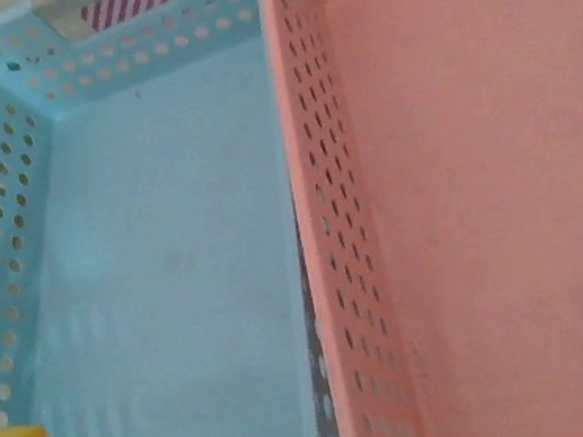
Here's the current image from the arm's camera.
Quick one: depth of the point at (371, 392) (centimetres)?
~21.6 cm
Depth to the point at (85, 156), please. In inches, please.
~16.1 in
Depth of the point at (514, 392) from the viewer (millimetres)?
~249 mm
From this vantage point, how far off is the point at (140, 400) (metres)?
~0.322 m
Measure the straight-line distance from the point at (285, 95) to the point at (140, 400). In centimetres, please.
~17.9 cm
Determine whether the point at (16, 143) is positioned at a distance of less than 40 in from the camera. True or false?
true
